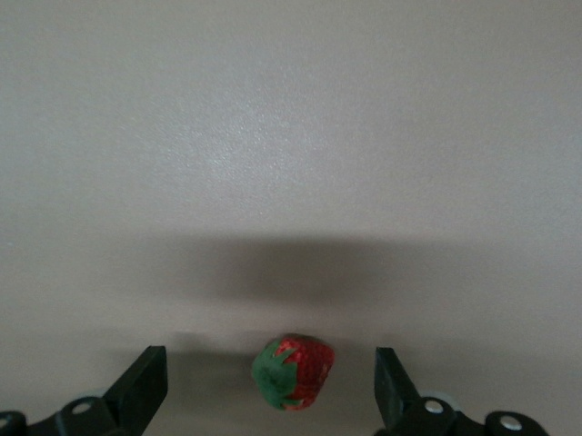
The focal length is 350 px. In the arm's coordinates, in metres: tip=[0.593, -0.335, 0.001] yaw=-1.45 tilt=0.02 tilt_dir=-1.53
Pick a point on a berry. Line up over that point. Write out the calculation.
Berry: at (293, 372)
Going straight down, the gripper lands at: (271, 355)
Error right in the image ~ 0.009 m
Error up in the image ~ 0.002 m
Image right, in the arm's axes = (cos(yaw), sin(yaw)) = (cos(-1.45), sin(-1.45)) = (0.121, -0.993)
Image up, in the arm's axes = (-sin(yaw), cos(yaw)) = (0.993, 0.121)
Move = error right * image right + error up * image up = 0.009 * (0.121, -0.993) + 0.002 * (0.993, 0.121) = (0.003, -0.009) m
Target = tip + move = (0.593, -0.335) + (0.003, -0.009) = (0.596, -0.344) m
Distance to move = sqrt(0.003**2 + (-0.009)**2) = 0.009 m
Lined up already (within 0.02 m)? 0.009 < 0.02, so yes
